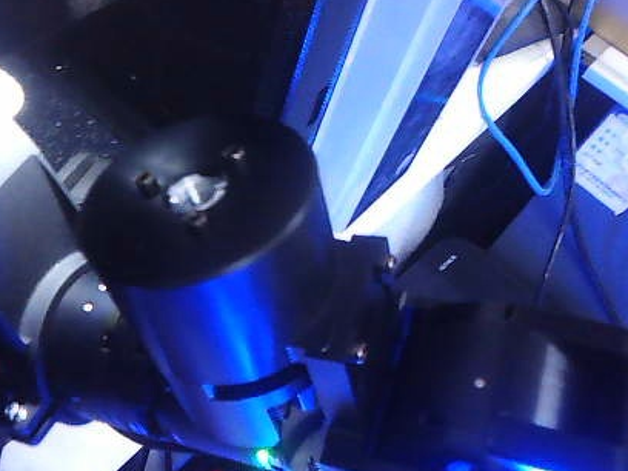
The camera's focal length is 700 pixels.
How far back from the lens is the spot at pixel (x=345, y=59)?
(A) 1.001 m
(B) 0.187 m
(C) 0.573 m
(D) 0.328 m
D
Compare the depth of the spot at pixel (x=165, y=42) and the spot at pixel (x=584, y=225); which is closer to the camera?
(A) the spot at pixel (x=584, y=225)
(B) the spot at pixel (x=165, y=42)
B
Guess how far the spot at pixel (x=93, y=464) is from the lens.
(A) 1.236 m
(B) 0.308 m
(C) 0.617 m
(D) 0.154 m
B
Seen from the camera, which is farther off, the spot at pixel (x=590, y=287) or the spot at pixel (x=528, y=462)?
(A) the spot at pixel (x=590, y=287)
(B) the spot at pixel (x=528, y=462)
A
